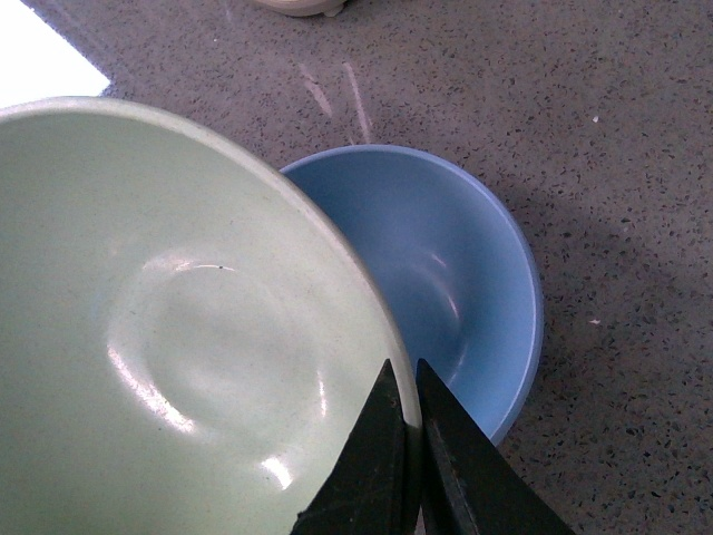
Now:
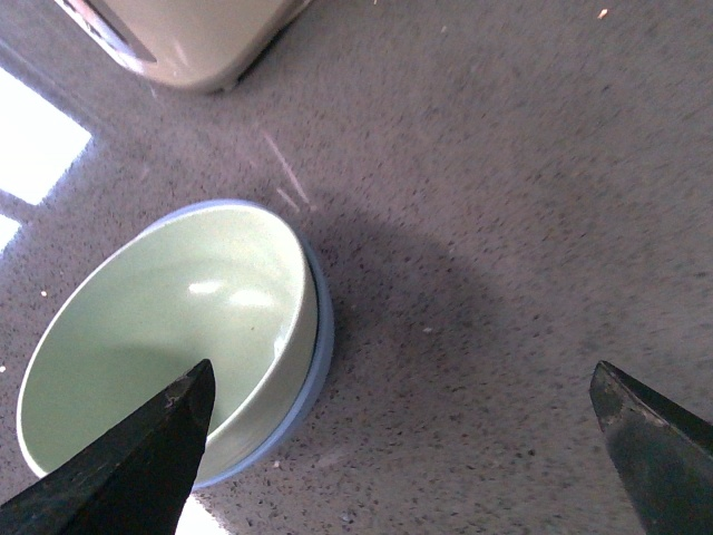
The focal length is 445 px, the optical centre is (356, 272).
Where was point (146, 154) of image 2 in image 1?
[227, 84]
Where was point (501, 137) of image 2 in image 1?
[692, 97]
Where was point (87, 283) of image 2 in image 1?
moved
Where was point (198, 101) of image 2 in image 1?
[293, 27]
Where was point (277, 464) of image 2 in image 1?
hidden
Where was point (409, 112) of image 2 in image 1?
[566, 58]
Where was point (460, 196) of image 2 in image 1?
[636, 165]
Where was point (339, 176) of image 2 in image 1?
[476, 128]
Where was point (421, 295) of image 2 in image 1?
[587, 280]
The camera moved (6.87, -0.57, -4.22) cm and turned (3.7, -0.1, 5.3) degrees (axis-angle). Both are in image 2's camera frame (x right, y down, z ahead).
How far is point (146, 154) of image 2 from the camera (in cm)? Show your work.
Same point in image 1: (227, 84)
Lens distortion: small
With the camera's turn undone = (227, 84) rotated by (-3.7, 0.1, -5.3) degrees = (216, 129)
Disparity in x = 216 - 146 = 70 px
Pixels from centre = 216 - 356 = -140 px
Depth = (focal length * move right - pixels from centre * move ahead) / disparity = (445 * 6.87 - (-140) * (-4.22)) / 70 = (3057.15 - 590.8) / 70 = 2466.35 / 70 = 35.2 cm
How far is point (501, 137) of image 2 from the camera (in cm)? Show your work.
Same point in image 1: (692, 97)
Lens distortion: small
With the camera's turn undone = (692, 97) rotated by (-3.7, 0.1, -5.3) degrees = (669, 100)
Disparity in x = 669 - 501 = 168 px
Pixels from centre = 669 - 356 = 313 px
Depth = (focal length * move right - pixels from centre * move ahead) / disparity = (445 * 6.87 - 313 * (-4.22)) / 168 = (3057.15 - (-1320.86)) / 168 = 4378.01 / 168 = 26.1 cm
